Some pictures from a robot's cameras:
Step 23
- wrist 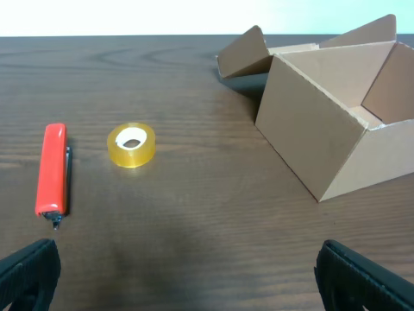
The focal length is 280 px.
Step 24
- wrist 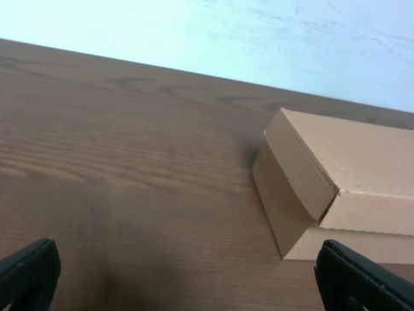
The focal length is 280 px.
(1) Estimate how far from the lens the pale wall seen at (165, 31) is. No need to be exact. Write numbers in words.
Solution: fifty-five centimetres
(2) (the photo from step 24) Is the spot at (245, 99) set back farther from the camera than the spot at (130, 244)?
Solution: yes
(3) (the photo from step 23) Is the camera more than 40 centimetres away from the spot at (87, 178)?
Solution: no
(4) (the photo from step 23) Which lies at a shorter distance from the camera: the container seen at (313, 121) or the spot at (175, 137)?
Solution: the container seen at (313, 121)
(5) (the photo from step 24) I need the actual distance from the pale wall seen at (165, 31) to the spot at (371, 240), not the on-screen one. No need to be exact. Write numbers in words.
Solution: forty-nine centimetres
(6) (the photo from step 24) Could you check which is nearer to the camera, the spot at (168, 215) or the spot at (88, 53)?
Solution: the spot at (168, 215)
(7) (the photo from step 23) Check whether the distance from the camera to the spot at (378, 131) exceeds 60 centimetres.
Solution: no
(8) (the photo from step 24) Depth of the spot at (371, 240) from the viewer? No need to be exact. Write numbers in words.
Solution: twenty-eight centimetres
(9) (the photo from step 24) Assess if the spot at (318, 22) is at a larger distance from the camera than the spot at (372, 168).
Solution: yes
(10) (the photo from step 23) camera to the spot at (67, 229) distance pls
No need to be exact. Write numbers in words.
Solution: twenty-four centimetres
